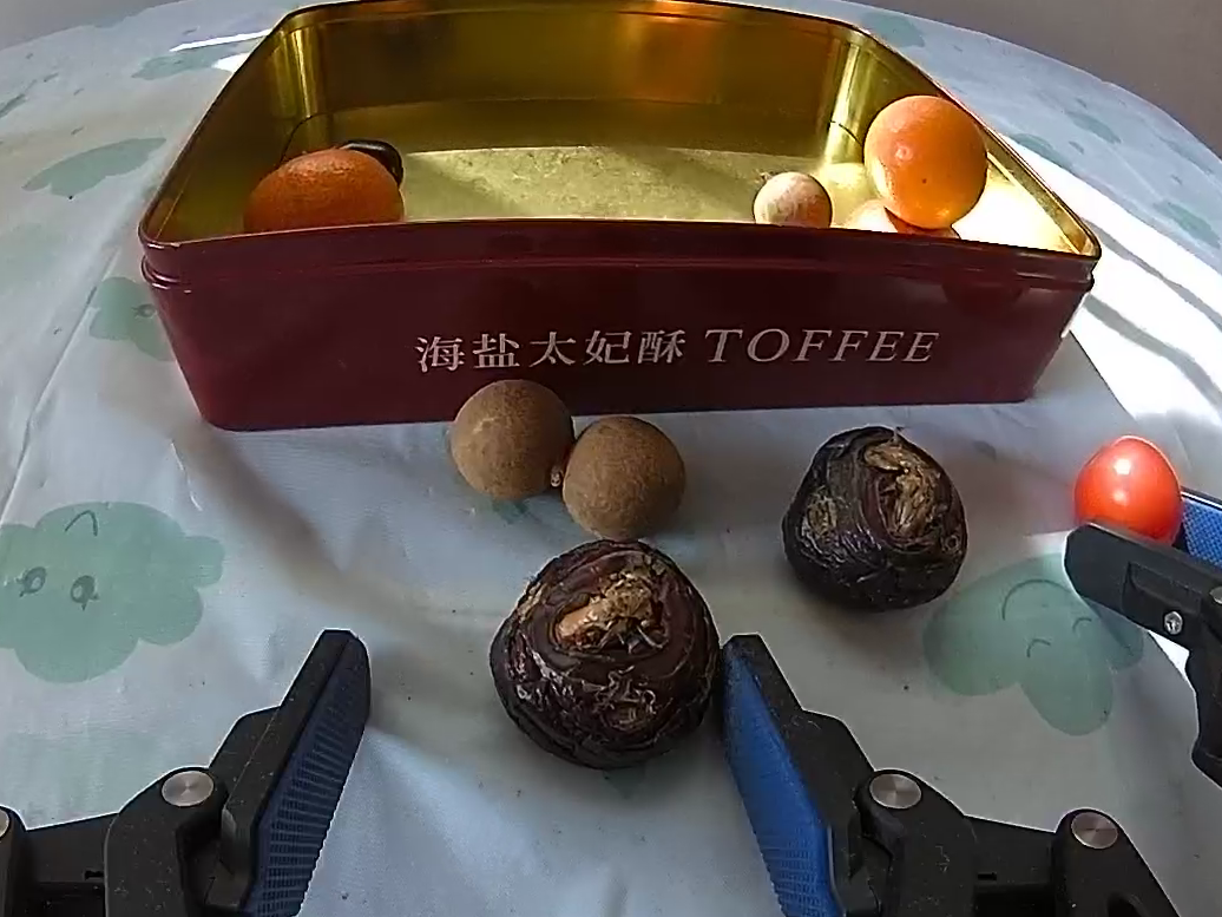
### Which object, the small pale round fruit at (511, 438) or the dark wrinkled fruit at (603, 661), has the smaller real-world dimensions? Answer in JSON.
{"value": "small pale round fruit"}

### In this wrist-camera shot, is the orange at (334, 188) to the right or the left of the dark wrinkled fruit at (603, 661)? Answer in JSON.
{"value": "left"}

### Looking at the picture, is the dark wrinkled fruit at (603, 661) down or up from the orange at (334, 188)? Just say which. Answer in JSON.
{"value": "down"}

### When the dark wrinkled fruit at (603, 661) is moved over to the orange at (334, 188), does it end up farther from the camera or closer to it? Answer in JSON.
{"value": "farther"}

### On screen, is the orange at (334, 188) positioned down or up compared with the small pale round fruit at (511, 438)? Answer in JSON.
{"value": "up"}

